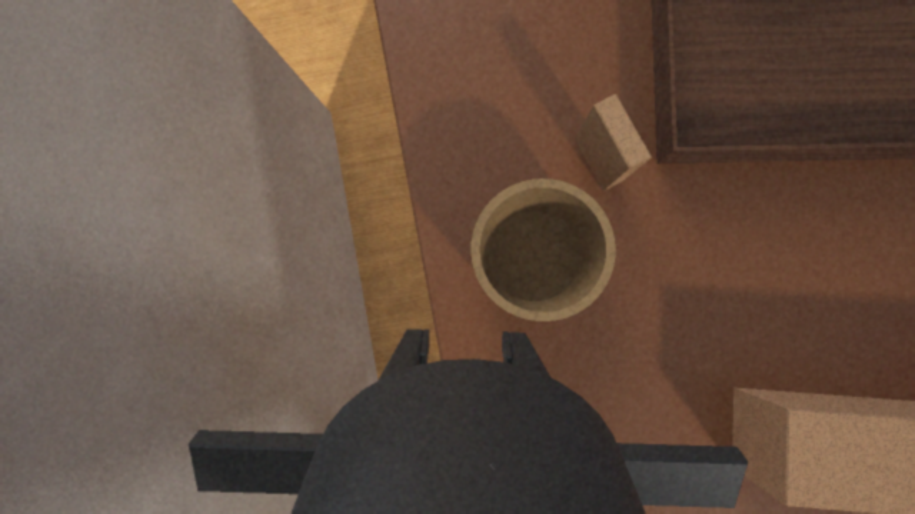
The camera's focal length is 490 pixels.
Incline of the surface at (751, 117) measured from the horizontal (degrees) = 0
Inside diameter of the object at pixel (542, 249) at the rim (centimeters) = 7
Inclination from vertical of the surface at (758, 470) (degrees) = 0
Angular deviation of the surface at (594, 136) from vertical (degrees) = 0
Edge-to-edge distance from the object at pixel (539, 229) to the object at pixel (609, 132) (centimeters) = 2
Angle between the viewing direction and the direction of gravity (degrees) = 5
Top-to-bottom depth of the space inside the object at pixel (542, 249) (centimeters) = 5
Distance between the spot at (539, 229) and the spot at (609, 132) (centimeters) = 8
